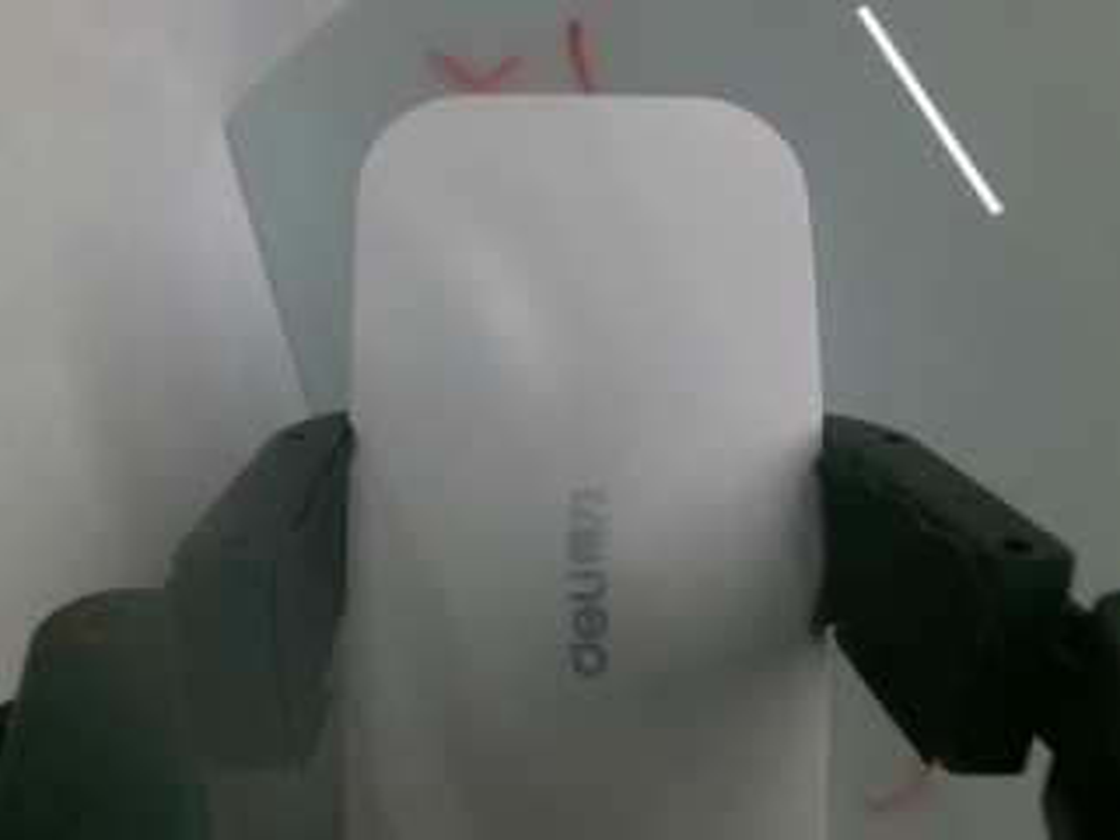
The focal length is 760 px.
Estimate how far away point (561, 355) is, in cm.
8.6
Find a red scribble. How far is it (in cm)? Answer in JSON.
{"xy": [449, 68], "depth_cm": 15.3}
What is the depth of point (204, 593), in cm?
6.4
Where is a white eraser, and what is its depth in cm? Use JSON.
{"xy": [589, 684], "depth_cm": 8.1}
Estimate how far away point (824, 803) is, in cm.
8.4
